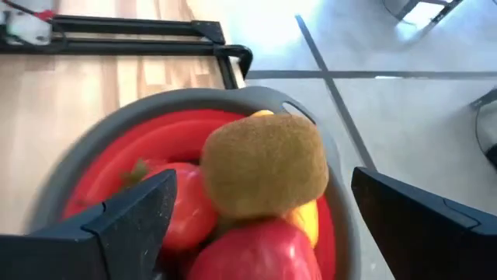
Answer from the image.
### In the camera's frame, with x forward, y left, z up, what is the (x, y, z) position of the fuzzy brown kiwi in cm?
[13.4, -1.0, -1.5]

